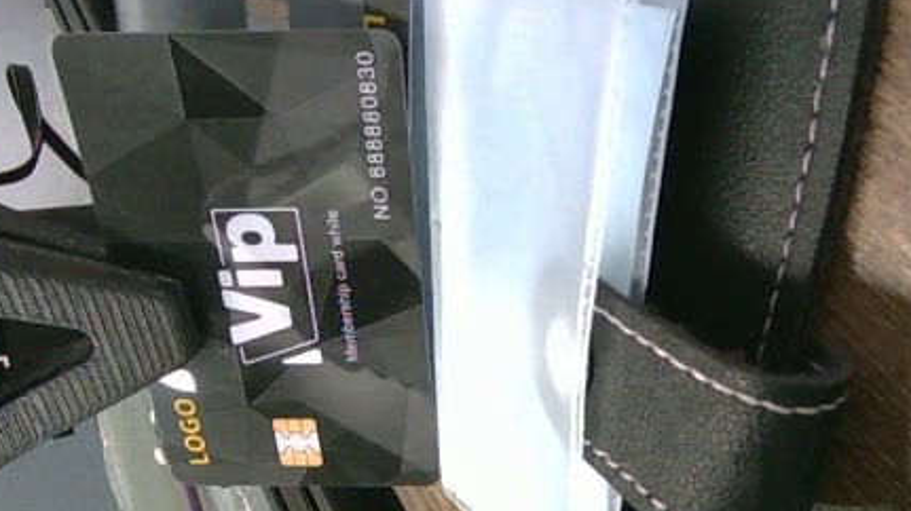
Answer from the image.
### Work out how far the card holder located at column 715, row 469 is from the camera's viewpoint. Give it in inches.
Maybe 3.2 in.

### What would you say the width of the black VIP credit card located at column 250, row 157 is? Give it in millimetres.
About 51 mm across.

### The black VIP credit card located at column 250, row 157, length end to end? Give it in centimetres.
8.4 cm.

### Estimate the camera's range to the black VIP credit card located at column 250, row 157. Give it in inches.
I'd say 5.3 in.

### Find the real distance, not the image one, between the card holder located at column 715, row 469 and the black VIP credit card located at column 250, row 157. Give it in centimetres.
Best guess: 9.7 cm.

